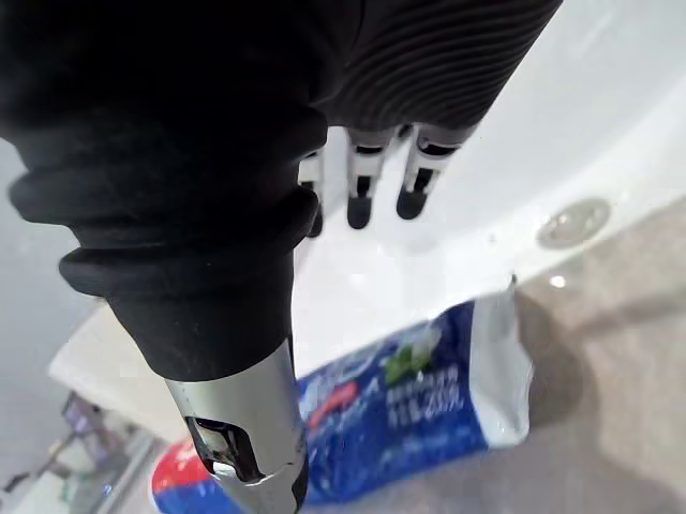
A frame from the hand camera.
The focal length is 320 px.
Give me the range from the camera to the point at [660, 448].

Approximately 4.7 in

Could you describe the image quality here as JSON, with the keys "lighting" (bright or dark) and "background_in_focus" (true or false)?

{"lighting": "bright", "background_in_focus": false}

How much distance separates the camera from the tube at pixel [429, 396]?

Approximately 5.9 in

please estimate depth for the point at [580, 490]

Approximately 5.0 in

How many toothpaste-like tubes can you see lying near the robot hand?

There is one tube.

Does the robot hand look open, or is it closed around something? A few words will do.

Open, not gripping anything

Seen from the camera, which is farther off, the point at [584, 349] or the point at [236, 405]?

The point at [584, 349]

